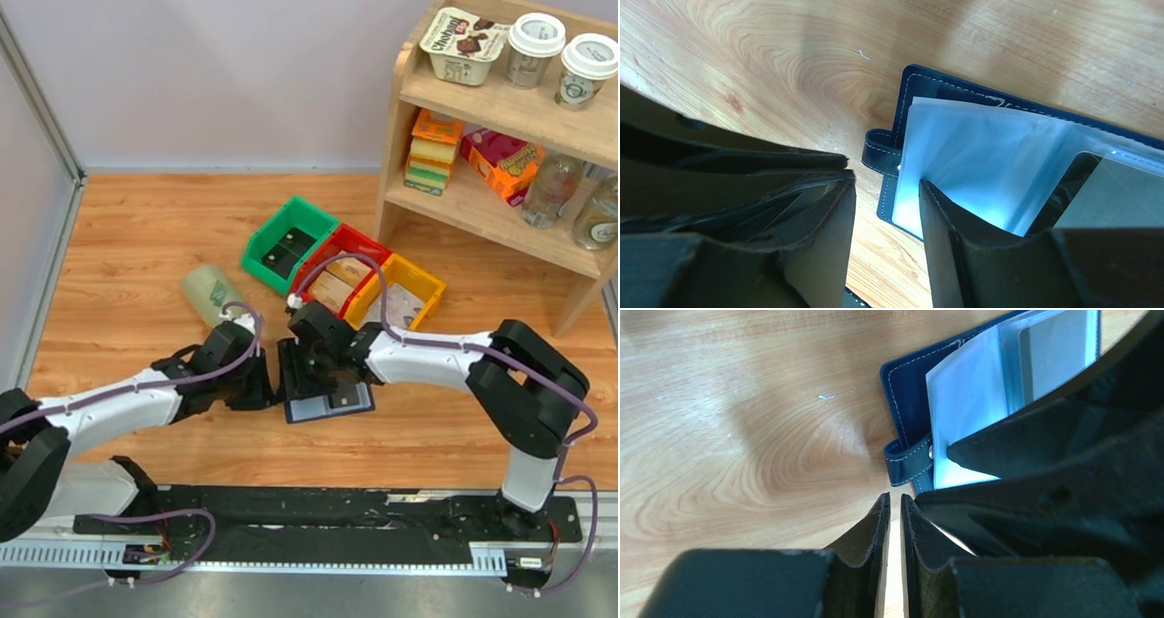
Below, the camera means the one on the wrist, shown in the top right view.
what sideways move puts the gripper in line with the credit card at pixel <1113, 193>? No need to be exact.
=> 9 cm to the right
